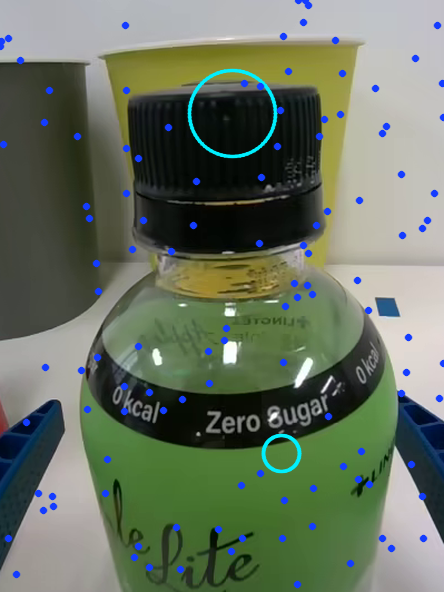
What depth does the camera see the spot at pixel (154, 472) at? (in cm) about 6.5cm
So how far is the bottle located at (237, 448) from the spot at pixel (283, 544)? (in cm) about 1.8cm
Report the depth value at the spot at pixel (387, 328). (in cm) about 38.6cm
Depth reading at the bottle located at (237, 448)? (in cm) about 6.2cm
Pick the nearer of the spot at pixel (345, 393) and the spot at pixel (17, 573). the spot at pixel (345, 393)
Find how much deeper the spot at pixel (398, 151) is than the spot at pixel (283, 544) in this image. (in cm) about 37.4cm
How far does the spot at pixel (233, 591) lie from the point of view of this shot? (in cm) about 7.2cm
